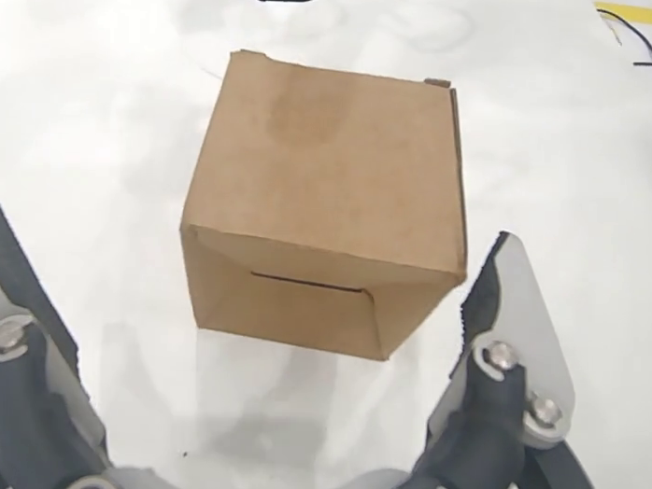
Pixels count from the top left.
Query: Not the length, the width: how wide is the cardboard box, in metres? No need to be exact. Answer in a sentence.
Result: That'd be about 0.08 meters.
